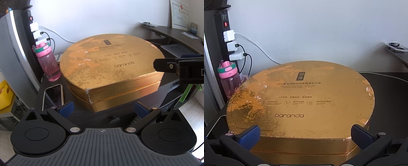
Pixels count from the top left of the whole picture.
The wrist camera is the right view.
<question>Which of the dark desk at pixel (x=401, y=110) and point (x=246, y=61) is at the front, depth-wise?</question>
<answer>the dark desk at pixel (x=401, y=110)</answer>
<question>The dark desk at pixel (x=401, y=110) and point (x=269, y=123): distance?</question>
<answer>386 millimeters</answer>
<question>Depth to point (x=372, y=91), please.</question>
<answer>301 millimeters</answer>
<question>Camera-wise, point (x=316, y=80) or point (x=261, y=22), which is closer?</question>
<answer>point (x=316, y=80)</answer>
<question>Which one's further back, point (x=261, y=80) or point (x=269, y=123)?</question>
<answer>point (x=261, y=80)</answer>
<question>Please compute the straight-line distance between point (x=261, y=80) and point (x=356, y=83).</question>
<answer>259 millimeters</answer>
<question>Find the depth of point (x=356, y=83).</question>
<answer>341 millimeters</answer>
